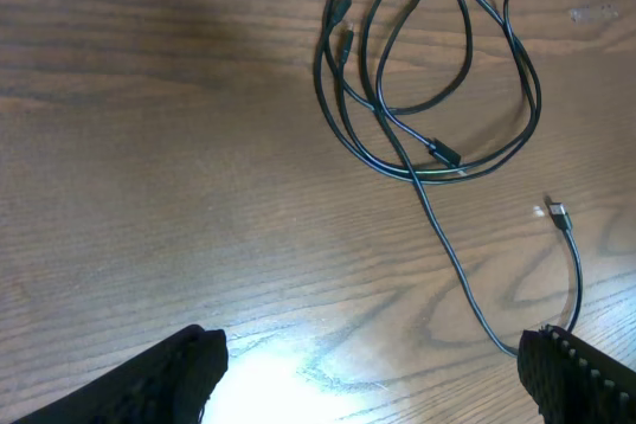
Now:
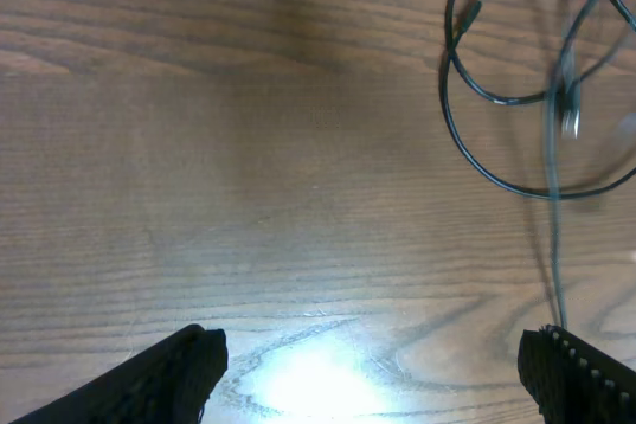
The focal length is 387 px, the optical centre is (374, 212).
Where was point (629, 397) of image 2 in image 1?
on the gripper
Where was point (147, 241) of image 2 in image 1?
[20, 295]
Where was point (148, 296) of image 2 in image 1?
[30, 356]
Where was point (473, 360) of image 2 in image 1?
[399, 352]
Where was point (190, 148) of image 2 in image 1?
[58, 187]
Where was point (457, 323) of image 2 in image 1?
[378, 320]
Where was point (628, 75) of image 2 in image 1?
[505, 61]
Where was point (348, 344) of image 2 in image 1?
[270, 361]
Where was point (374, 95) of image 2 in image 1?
[260, 107]
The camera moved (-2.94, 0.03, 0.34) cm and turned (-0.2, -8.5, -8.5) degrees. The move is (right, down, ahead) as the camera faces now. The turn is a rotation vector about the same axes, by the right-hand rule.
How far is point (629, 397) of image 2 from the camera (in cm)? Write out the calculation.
Same point in image 1: it moves with the camera, so can't triangulate
Depth: about 6.4 cm
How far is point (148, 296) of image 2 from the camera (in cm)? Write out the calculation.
Same point in image 1: (30, 356)
Lens distortion: small
Corrected for the turn = (30, 356) rotated by (0.2, 8.5, 8.5) degrees = (107, 296)
Disparity in x = 107 - 148 = -41 px
Pixels from centre = 107 - 374 = -267 px
Depth = (focal length * move right - pixels from centre * move ahead) / disparity = (387 * (-2.94) - (-267) * 0.34) / (-41) = (-1137.78 - (-90.78)) / (-41) = -1047 / (-41) = 25.5 cm
